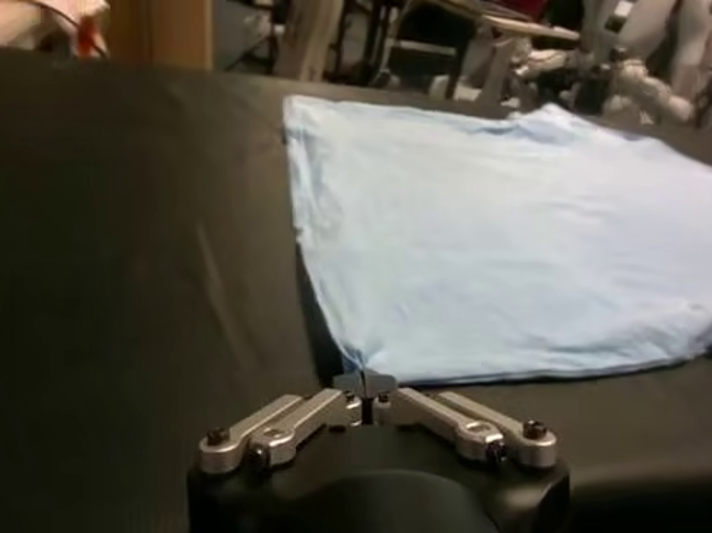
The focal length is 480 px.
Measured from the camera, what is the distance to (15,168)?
34.3cm

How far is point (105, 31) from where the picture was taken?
162.3 cm

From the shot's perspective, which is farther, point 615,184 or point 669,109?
point 669,109

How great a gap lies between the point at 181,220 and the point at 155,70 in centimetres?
32.6

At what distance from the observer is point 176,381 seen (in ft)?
0.739

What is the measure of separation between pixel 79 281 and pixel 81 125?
0.220 metres

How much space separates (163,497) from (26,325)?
121 millimetres

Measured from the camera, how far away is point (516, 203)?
0.441 metres

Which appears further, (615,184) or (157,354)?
(615,184)

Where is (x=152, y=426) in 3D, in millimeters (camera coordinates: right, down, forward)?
(-89, 70, 205)

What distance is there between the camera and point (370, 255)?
334 mm

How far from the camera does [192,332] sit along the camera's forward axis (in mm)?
252

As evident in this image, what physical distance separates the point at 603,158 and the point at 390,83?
3413mm

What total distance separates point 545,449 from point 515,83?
83.97 inches

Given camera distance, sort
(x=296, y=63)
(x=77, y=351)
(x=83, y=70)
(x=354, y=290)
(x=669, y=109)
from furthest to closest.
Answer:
(x=296, y=63) > (x=669, y=109) > (x=83, y=70) > (x=354, y=290) > (x=77, y=351)

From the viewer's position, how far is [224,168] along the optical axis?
40.2 cm

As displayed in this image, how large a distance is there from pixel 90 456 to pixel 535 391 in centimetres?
21.9

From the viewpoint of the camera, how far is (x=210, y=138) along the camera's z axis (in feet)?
1.452

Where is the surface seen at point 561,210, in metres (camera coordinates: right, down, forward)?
(0.192, -0.052, 0.448)

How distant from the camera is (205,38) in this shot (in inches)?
53.47

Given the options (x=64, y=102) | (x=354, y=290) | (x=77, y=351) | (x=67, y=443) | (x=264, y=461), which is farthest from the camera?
(x=64, y=102)

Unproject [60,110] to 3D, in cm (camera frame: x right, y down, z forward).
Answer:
(-27.5, -14.5, 43.1)

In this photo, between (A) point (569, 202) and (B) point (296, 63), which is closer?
(A) point (569, 202)
